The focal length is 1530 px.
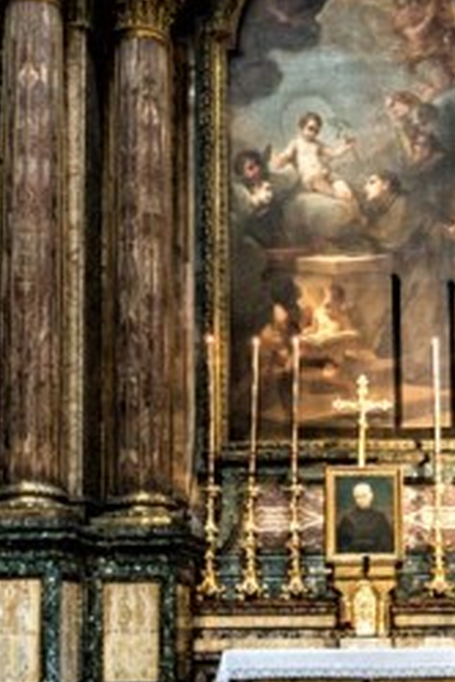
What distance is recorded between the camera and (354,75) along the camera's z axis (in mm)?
13799

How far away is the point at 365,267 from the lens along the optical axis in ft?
43.6

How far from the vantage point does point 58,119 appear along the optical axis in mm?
12406

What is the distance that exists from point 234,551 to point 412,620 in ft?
5.53

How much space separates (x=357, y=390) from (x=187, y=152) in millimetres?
2719

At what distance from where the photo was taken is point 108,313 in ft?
42.4

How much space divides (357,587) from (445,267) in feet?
10.4

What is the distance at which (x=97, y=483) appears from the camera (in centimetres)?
1270

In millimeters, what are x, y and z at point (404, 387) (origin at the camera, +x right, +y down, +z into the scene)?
(1508, 396, 12977)

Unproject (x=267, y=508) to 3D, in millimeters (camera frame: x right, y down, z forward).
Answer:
(333, 1406, 12810)

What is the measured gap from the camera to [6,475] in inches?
458

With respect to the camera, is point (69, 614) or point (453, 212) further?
point (453, 212)

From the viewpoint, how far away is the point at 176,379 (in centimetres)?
1313

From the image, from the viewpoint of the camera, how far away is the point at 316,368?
42.9 ft

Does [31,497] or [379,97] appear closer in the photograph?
[31,497]

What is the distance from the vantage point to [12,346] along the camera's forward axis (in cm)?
1180

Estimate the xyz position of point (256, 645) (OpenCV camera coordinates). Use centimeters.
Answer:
(22, 237, 1178)

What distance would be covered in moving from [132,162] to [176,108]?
1.31m

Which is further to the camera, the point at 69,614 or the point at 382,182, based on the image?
the point at 382,182

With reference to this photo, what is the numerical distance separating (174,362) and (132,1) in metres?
3.01

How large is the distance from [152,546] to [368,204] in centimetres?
378
